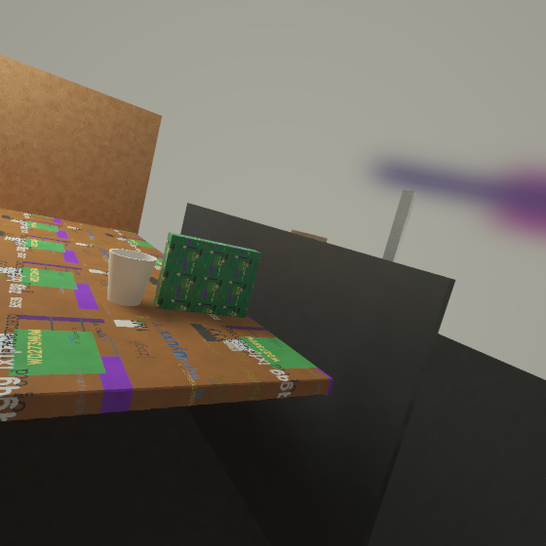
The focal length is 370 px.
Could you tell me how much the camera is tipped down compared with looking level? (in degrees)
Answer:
8
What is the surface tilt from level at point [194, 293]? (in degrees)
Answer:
90
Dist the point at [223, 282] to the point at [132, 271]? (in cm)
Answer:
19.5
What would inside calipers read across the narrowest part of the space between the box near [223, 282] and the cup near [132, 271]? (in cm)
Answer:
1.6
